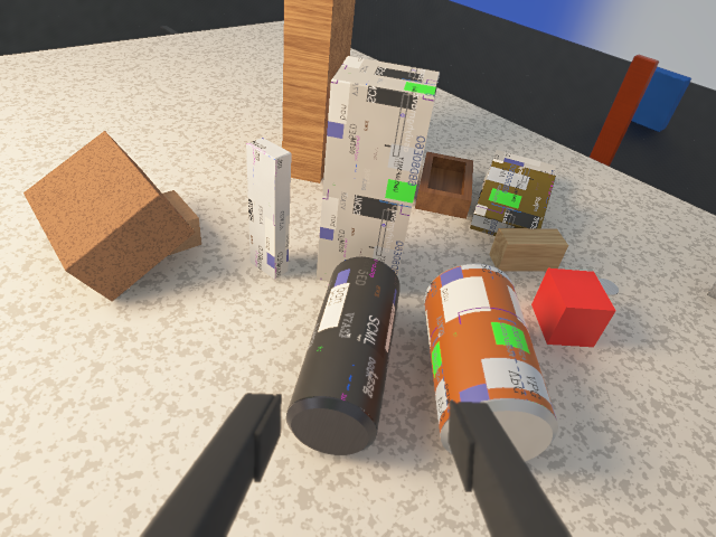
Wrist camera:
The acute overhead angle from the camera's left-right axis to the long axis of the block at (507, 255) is 7°.
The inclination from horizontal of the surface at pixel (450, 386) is 63°.
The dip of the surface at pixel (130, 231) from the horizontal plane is 90°.
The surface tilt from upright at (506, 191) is 68°.
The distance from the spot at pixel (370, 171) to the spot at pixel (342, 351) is 13 centimeters.
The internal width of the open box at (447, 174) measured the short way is 4 centimeters.
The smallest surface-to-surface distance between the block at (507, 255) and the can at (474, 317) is 7 centimeters.
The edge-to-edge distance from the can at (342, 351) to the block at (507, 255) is 12 centimeters.
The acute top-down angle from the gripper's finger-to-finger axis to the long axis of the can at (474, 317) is 89°.
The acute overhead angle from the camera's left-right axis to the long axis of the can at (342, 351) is 80°.
